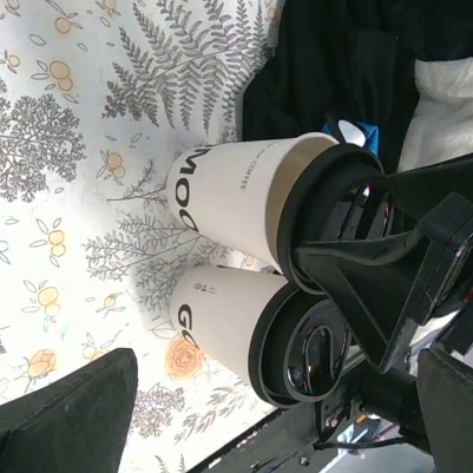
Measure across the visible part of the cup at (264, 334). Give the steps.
Actual size ≈ 13.4 cm
Endpoints: (175, 288), (338, 372)
Size in the image = sqrt((338 - 175)^2 + (372 - 288)^2) = 183 px
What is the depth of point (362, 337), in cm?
24.9
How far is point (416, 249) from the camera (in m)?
0.189
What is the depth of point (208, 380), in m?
0.436
